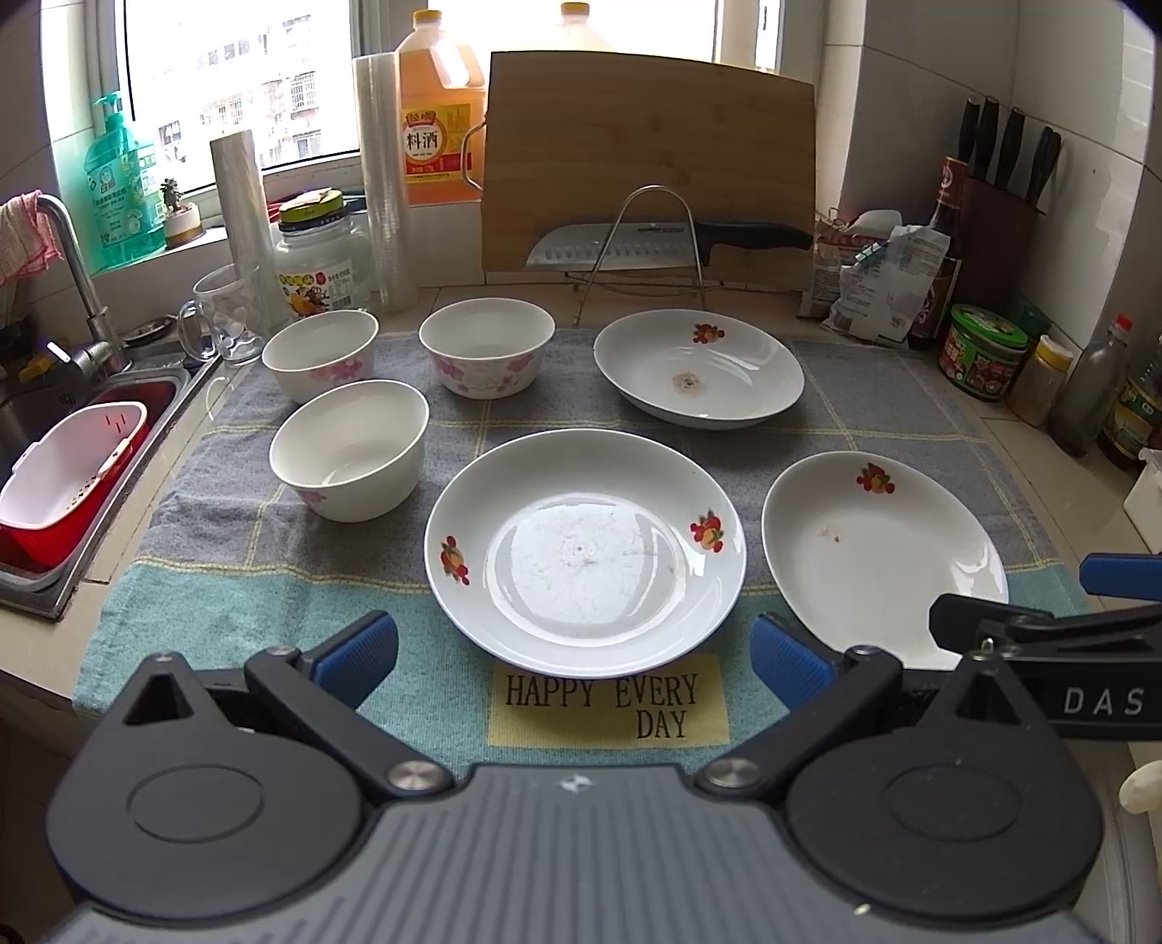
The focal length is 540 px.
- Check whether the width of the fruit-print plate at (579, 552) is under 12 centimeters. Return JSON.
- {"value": false}
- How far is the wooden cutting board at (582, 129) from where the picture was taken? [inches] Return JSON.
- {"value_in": 18.0}
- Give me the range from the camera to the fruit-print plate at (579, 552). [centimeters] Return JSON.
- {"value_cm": 32.1}
